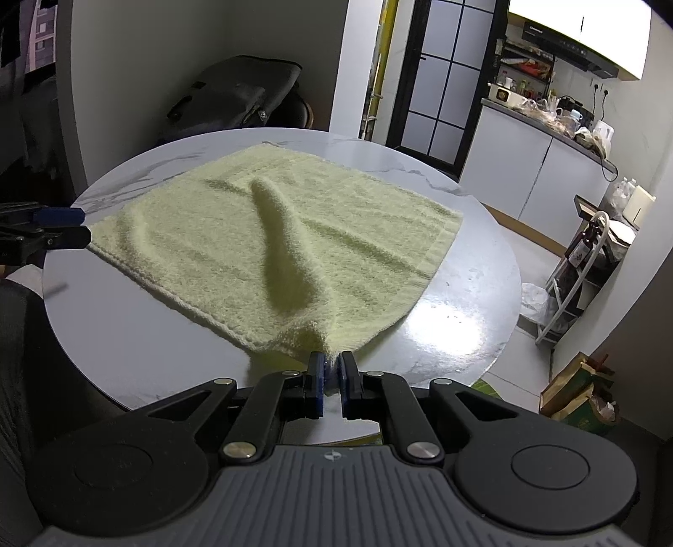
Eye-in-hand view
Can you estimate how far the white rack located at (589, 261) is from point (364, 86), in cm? 107.1 centimeters.
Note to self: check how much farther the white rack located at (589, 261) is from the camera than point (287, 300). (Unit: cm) 66.7 centimeters.
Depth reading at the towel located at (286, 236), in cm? 27.2 centimeters.
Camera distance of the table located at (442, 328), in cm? 22.8 centimeters.
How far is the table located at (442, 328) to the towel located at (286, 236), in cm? 15.3 centimeters.
